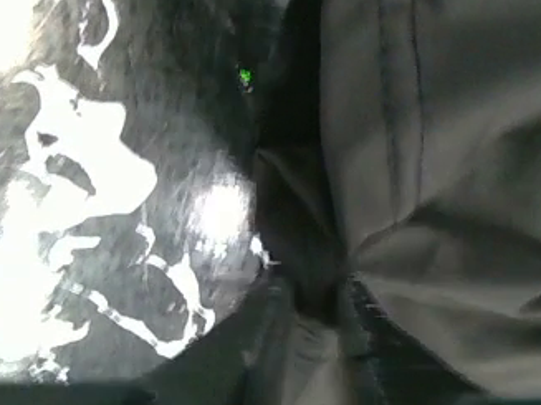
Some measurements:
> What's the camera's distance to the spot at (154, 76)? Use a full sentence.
The distance between the lens and the spot at (154, 76) is 12.6 cm.
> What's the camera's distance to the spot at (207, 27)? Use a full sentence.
The distance between the lens and the spot at (207, 27) is 12.0 cm.
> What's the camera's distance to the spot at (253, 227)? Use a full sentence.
The distance between the lens and the spot at (253, 227) is 16.1 cm.
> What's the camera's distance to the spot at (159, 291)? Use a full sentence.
The distance between the lens and the spot at (159, 291) is 17.3 cm.
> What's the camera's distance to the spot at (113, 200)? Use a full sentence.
The distance between the lens and the spot at (113, 200) is 14.7 cm.
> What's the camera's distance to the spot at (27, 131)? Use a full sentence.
The distance between the lens and the spot at (27, 131) is 13.0 cm.
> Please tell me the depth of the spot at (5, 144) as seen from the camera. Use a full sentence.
By my estimate, the spot at (5, 144) is 13.2 cm from the camera.
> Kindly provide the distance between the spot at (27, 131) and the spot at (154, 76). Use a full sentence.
The spot at (27, 131) and the spot at (154, 76) are 2.8 cm apart.
